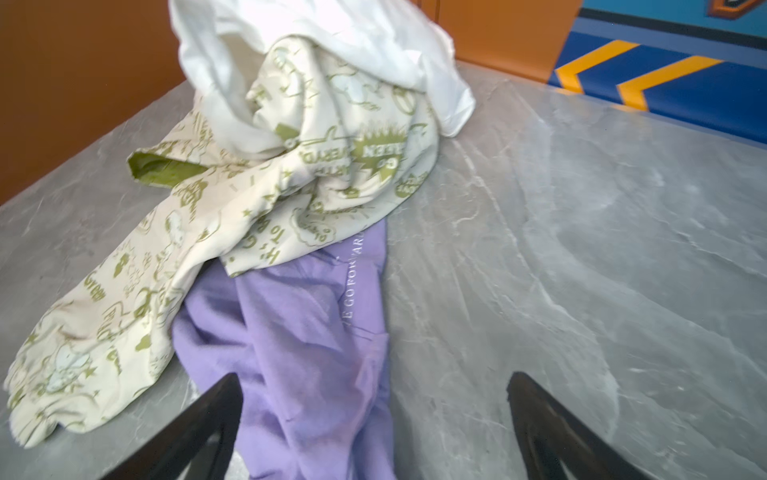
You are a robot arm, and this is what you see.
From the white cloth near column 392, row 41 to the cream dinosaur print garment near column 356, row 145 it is 89 mm.
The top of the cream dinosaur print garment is 165 mm above the table.
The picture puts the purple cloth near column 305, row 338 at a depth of 208 mm.
